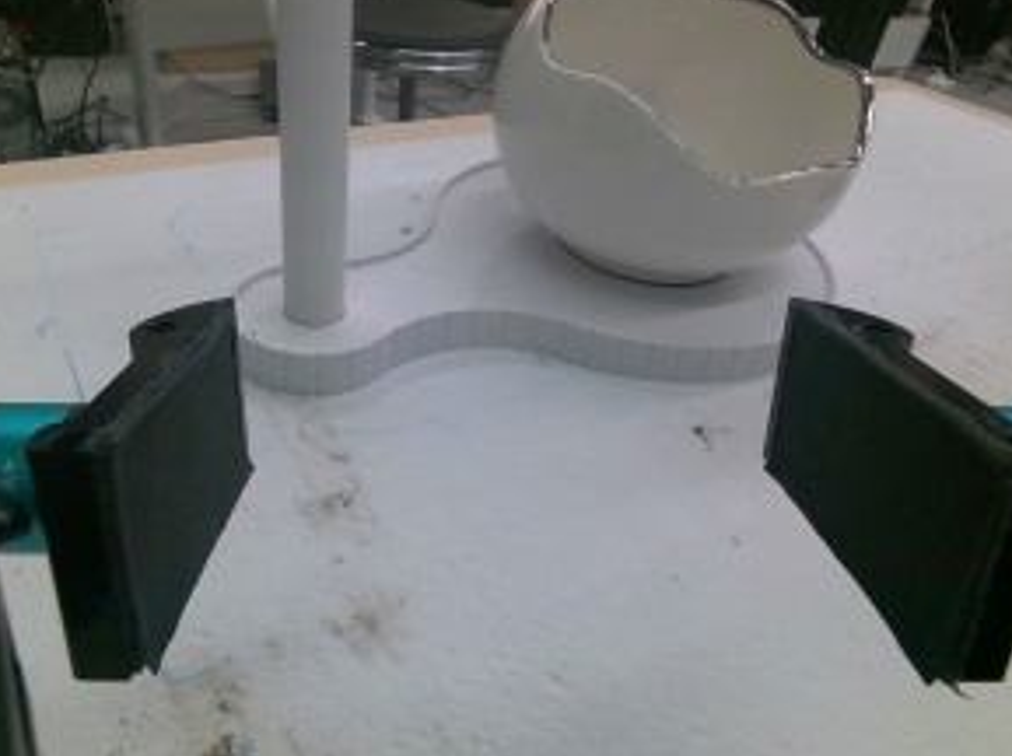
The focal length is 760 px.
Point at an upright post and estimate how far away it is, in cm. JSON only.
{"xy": [313, 113], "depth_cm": 21.0}
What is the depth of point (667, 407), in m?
0.25
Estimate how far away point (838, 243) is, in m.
0.38
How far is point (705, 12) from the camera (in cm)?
30.7
